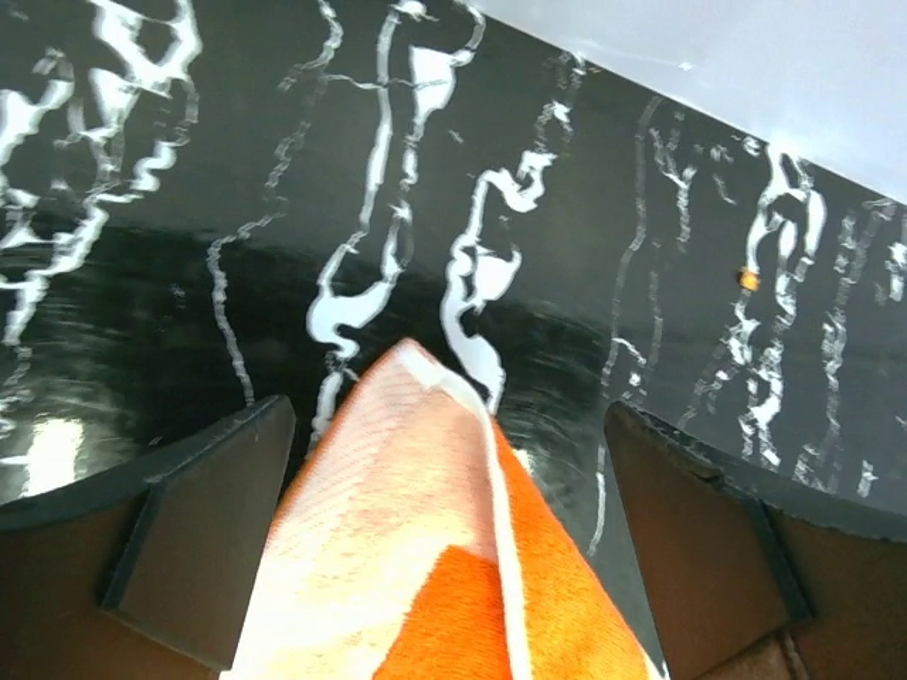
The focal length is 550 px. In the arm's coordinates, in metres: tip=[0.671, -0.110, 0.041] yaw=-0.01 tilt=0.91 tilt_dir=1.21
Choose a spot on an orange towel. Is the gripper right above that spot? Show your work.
Orange towel: pixel (420, 560)
Spot straight below the gripper: (425, 408)
Error right in the image ≈ -0.002 m
Error up in the image ≈ -0.046 m
Image right, in the arm's axes = (cos(yaw), sin(yaw)) = (cos(-0.01), sin(-0.01)) = (1.000, -0.010)
Image up, in the arm's axes = (-sin(yaw), cos(yaw)) = (0.010, 1.000)
Move = error right * image right + error up * image up = -0.002 * (1.000, -0.010) + (-0.046) * (0.010, 1.000) = (-0.002, -0.046) m
New position = tip + move = (0.671, -0.110) + (-0.002, -0.046) = (0.669, -0.156) m
Length of the move = sqrt((-0.002)^2 + (-0.046)^2) = 0.046 m
Lined up (within 0.02 m)? 0.046 >= 0.02, so no
